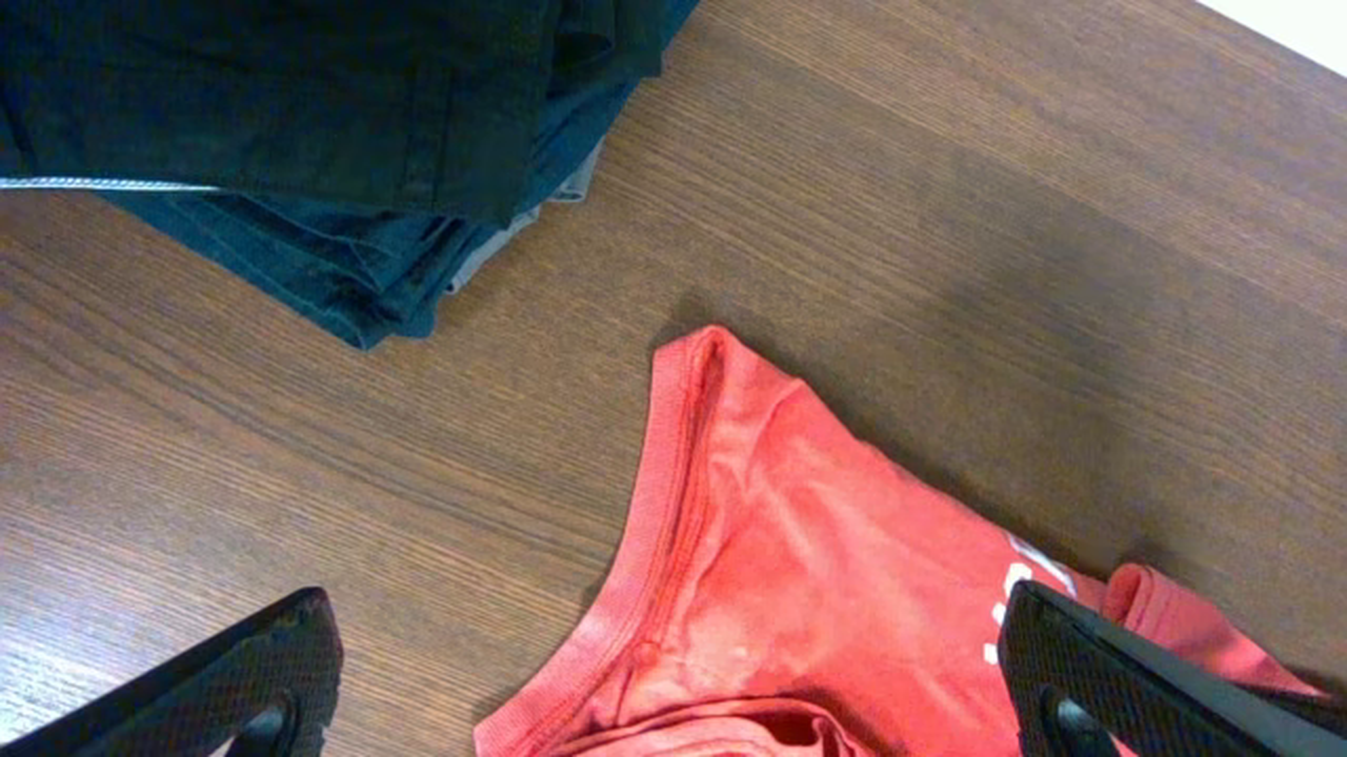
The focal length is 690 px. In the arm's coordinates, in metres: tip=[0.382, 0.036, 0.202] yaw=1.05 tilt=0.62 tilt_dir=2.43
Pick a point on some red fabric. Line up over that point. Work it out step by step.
Red fabric: pixel (788, 629)
Going straight down, the gripper lands at: (605, 528)
Error right in the image ≈ 0.080 m
Error up in the image ≈ -0.043 m
Image right, in the arm's axes = (cos(yaw), sin(yaw)) = (cos(1.05), sin(1.05)) = (0.498, 0.867)
Image up, in the arm's axes = (-sin(yaw), cos(yaw)) = (-0.867, 0.498)
Move = error right × image right + error up × image up = 0.080 × (0.498, 0.867) + (-0.043) × (-0.867, 0.498) = (0.077, 0.048) m
Target = tip + move = (0.382, 0.036) + (0.077, 0.048) = (0.459, 0.084) m
Distance to move = √(0.077² + 0.048²) = 0.091 m
Lined up to begin with (within 0.02 m)? 0.091 ≥ 0.02, so no
